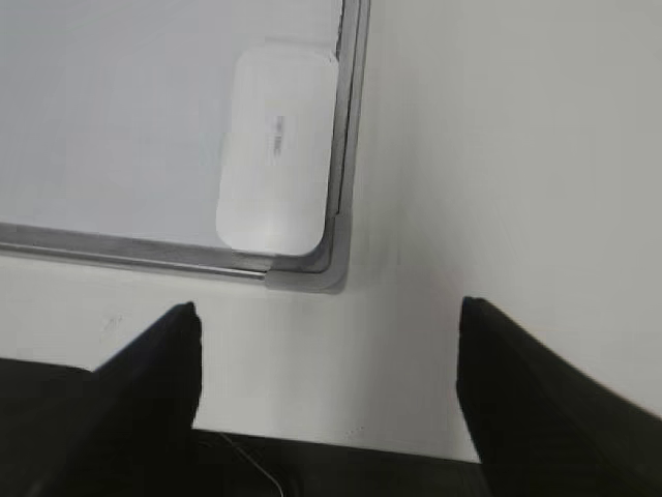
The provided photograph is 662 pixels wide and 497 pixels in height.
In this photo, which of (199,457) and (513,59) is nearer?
(199,457)

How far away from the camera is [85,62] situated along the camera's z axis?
339 mm

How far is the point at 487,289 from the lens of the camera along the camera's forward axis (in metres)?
0.303

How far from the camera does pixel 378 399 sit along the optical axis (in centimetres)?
28.6

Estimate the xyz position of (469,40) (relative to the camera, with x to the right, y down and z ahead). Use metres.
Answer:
(0.093, -0.130, 0.352)

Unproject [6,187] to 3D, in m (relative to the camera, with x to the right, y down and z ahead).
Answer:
(-0.200, -0.025, 0.314)

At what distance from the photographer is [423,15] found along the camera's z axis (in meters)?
0.357

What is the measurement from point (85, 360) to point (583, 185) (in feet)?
1.043

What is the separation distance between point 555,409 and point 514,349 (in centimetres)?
1.8

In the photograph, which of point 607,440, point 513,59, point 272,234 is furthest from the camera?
point 513,59

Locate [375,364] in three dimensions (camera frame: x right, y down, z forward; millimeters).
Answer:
(24, 78, 291)

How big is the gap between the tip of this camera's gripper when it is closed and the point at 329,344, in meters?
0.178

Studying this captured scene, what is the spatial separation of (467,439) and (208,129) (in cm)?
23.9

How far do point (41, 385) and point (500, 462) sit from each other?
0.278 metres

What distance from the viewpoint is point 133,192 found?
313 mm

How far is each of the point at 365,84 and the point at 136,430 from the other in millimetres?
294

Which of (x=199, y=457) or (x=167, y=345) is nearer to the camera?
(x=167, y=345)

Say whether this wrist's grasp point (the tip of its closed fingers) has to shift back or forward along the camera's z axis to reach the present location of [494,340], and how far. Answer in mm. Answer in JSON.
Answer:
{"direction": "back", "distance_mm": 24}

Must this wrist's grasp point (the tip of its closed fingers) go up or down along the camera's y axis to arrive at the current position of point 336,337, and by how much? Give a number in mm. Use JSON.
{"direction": "down", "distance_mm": 37}

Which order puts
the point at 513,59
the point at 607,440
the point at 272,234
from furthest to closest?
the point at 513,59
the point at 272,234
the point at 607,440

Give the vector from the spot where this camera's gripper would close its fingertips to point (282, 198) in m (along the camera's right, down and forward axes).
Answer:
(-0.027, -0.043, 0.162)

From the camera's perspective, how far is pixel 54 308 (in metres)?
0.300

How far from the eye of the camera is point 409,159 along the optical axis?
12.84 inches

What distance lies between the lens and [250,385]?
28.8 centimetres

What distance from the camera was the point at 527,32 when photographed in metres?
0.354

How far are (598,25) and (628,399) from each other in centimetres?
24.8

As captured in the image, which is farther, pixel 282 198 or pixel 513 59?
pixel 513 59
